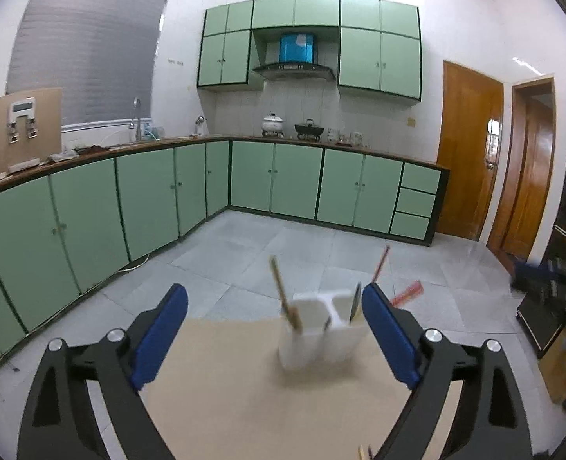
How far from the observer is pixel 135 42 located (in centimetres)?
127.5

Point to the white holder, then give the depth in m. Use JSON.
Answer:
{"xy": [319, 331], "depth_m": 0.321}

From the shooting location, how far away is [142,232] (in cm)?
140.7

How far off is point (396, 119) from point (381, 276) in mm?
1724

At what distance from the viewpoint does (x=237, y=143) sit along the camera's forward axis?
2281 mm

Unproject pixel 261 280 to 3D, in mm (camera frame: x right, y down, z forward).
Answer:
(-132, 313, 1481)

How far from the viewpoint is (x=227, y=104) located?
105.20 inches

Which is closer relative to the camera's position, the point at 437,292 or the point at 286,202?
the point at 437,292

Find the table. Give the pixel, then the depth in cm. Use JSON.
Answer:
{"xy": [258, 406], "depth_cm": 30.3}

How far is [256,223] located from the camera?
229.7 cm

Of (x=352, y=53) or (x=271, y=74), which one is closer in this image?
(x=352, y=53)

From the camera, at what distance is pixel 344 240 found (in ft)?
6.891

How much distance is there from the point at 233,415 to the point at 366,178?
6.826 feet

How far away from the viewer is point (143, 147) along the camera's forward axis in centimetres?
125.2

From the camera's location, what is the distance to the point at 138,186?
1298mm

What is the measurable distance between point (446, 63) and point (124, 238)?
3437 millimetres

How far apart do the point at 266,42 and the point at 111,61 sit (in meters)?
1.802

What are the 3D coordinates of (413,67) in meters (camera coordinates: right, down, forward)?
(1.202, -1.455, 1.580)

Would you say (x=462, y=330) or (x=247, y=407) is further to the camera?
(x=462, y=330)
